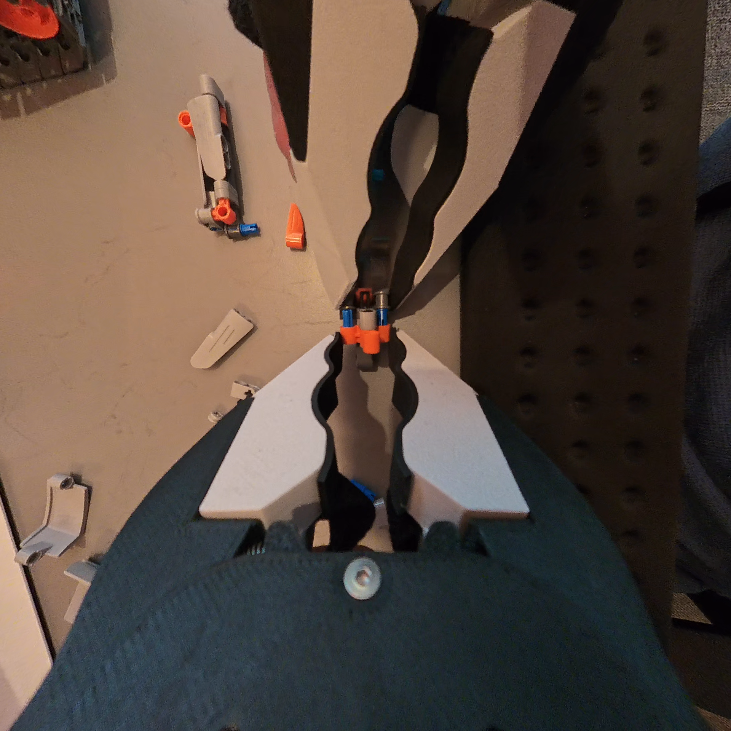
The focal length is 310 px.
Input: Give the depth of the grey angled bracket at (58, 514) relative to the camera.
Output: Roughly 18.5 centimeters.
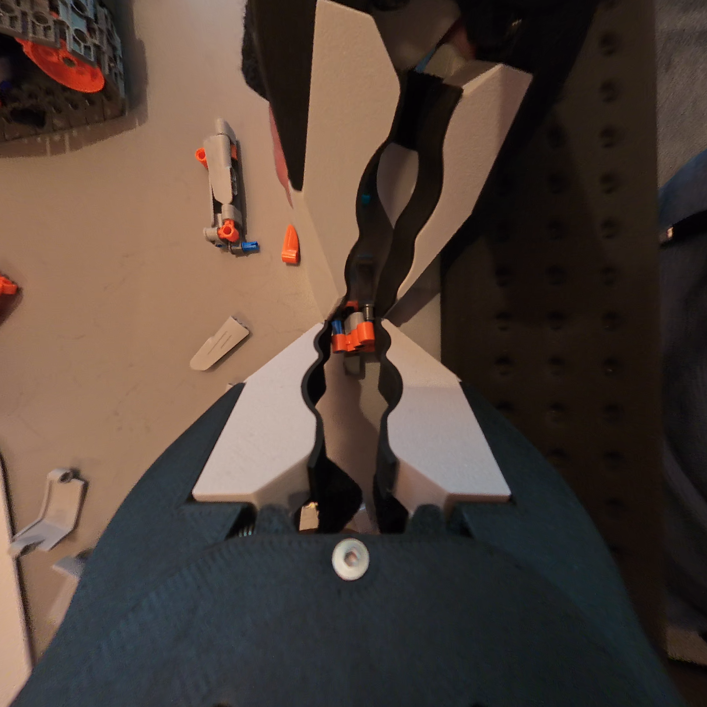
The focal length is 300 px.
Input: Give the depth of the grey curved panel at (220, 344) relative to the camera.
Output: Roughly 17.2 centimeters.
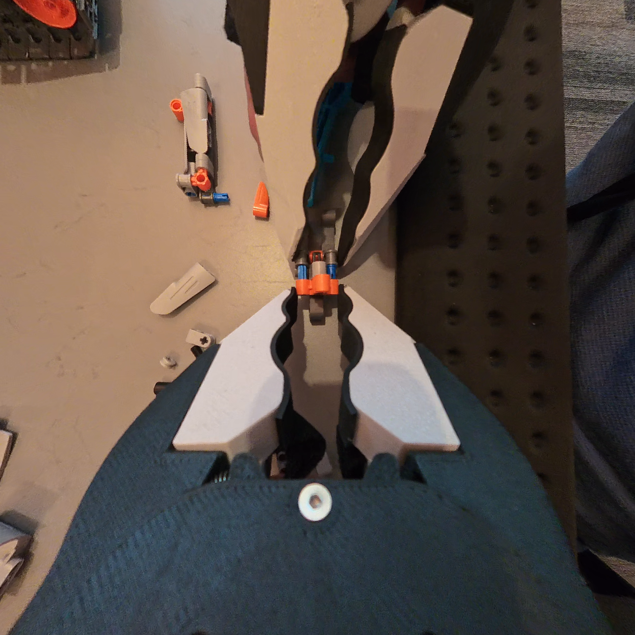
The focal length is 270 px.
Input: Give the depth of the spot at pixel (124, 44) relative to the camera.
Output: Roughly 17.0 centimeters.
